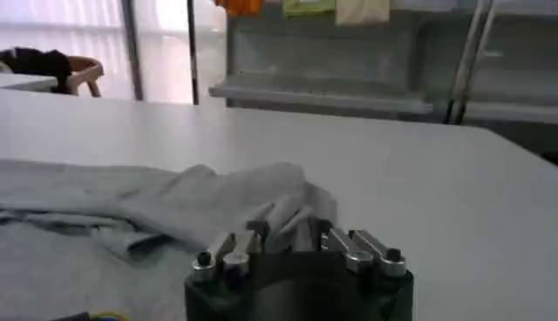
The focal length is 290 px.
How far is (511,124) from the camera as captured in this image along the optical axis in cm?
139.8

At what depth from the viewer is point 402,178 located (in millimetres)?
376

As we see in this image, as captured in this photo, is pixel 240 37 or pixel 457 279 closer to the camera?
pixel 457 279

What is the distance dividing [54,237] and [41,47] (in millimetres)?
2337

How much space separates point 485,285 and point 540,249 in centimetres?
9.2

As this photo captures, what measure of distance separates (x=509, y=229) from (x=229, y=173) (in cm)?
30.7

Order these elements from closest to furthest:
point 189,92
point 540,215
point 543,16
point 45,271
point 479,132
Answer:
1. point 45,271
2. point 540,215
3. point 479,132
4. point 543,16
5. point 189,92

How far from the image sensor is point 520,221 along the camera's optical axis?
0.30 meters

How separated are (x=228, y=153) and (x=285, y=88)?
0.89m

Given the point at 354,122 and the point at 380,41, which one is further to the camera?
the point at 380,41

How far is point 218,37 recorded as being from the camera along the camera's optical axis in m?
1.41

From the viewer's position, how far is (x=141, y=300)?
192mm

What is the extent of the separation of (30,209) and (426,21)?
1.51m

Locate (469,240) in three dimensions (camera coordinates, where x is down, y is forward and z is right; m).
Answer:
(0.069, 0.265, 0.173)

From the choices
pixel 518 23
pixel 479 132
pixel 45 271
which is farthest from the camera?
pixel 518 23

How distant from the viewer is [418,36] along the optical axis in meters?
1.34

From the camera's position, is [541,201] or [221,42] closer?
[541,201]

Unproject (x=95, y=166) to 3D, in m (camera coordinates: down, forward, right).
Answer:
(0.000, 0.345, -0.225)

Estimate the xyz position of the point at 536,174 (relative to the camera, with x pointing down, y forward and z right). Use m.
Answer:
(0.011, 0.412, 0.367)

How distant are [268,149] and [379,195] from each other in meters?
0.18

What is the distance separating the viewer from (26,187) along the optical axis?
300mm

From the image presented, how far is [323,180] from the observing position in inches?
14.06

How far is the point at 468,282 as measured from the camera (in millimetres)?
218
